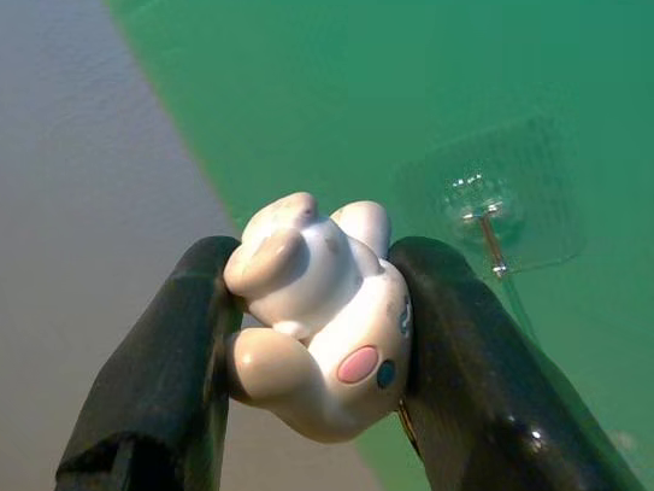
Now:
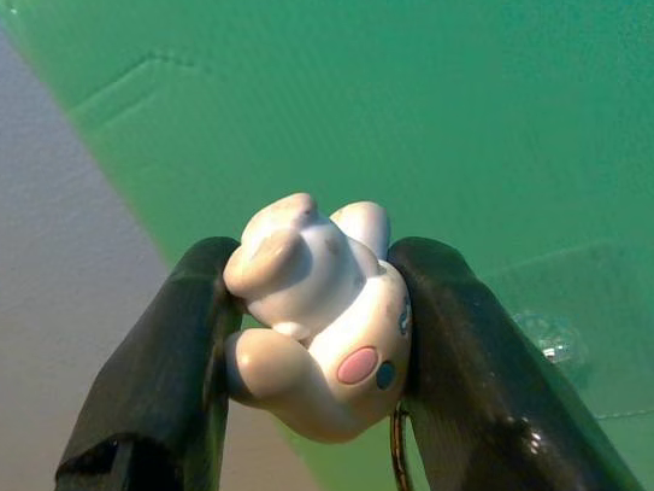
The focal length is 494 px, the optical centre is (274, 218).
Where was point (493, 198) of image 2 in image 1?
[457, 76]
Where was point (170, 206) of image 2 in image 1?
[191, 85]
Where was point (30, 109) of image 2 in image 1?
out of view
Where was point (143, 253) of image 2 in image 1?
[161, 133]
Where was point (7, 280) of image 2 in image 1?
[30, 164]
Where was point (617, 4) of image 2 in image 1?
out of view
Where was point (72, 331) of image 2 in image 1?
[87, 212]
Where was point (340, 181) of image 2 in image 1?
[337, 61]
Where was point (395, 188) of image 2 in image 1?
[381, 68]
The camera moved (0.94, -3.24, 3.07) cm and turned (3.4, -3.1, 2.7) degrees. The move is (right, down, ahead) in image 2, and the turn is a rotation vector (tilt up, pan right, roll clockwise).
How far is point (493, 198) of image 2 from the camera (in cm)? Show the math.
Same point in image 1: (457, 76)
Lens distortion: small
Without the rotation = (457, 76) rotated by (-3.4, 3.1, -2.7) degrees = (479, 95)
Disparity in y = 95 - 198 = -103 px
Pixels from centre = 95 - 218 = -123 px
Depth = (focal length × move down - pixels from centre × move ahead) / disparity = (494 × (-3.24) - (-123) × 3.07) / (-103) = (-1600.56 - (-377.61)) / (-103) = -1222.95 / (-103) = 11.9 cm
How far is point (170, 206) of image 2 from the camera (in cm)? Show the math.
Same point in image 1: (191, 85)
Lens distortion: small
Without the rotation = (191, 85) rotated by (-3.4, 3.1, -2.7) degrees = (214, 120)
Disparity in y = 120 - 206 = -86 px
Pixels from centre = 120 - 218 = -98 px
Depth = (focal length × move down - pixels from centre × move ahead) / disparity = (494 × (-3.24) - (-98) × 3.07) / (-86) = (-1600.56 - (-300.86)) / (-86) = -1299.7 / (-86) = 15.1 cm
